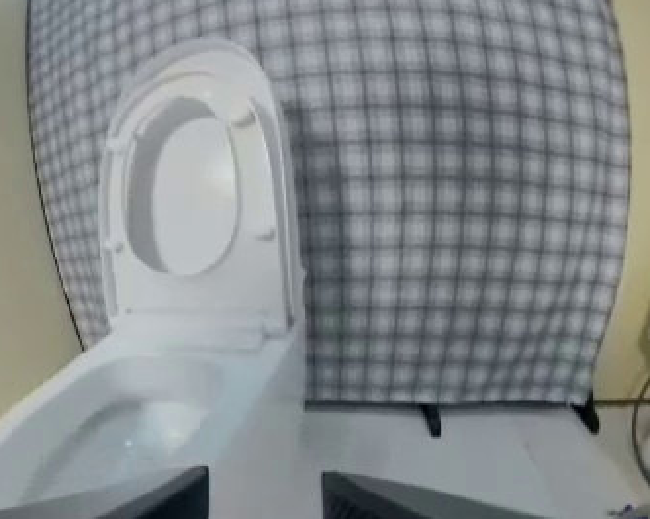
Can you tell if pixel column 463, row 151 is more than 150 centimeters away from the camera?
nope
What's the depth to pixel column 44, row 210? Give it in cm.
Roughly 87.9 centimeters.
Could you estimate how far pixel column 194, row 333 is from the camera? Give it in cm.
Maybe 45.4 centimeters.
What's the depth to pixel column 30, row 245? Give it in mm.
Estimated at 807 millimeters.
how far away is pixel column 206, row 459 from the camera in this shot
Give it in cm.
Estimated at 21.9 centimeters.
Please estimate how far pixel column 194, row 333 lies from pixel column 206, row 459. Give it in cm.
Close to 26.8 centimeters.
